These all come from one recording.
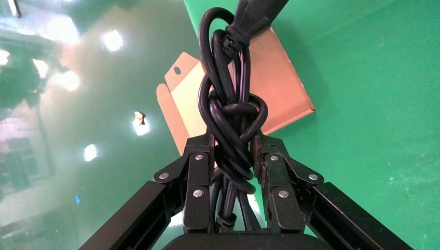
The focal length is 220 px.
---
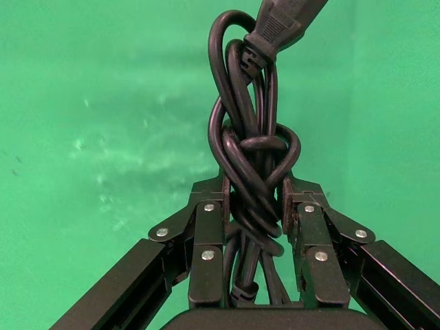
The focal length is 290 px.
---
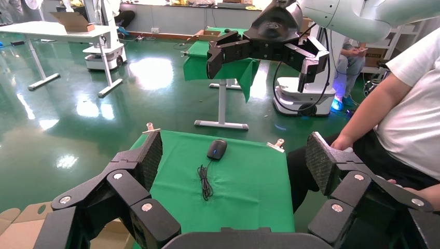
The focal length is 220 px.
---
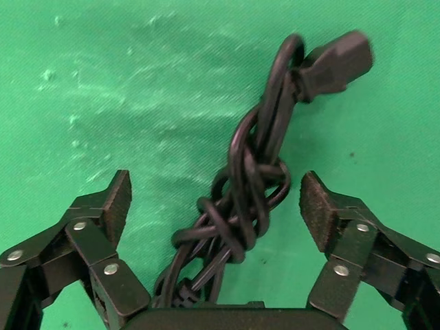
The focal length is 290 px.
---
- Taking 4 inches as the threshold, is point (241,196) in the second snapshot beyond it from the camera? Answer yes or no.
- Yes.
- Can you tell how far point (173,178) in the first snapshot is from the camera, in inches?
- 4 inches.
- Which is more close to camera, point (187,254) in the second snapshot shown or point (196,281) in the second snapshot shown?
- Point (196,281) in the second snapshot shown.
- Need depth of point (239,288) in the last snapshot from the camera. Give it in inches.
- 8 inches.
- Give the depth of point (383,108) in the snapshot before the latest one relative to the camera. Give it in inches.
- 26 inches.
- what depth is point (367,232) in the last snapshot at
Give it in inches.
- 4 inches.
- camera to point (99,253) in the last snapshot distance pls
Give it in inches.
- 4 inches.
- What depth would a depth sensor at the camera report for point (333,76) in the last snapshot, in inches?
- 6 inches.
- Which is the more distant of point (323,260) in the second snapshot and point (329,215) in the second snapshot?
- Point (329,215) in the second snapshot.
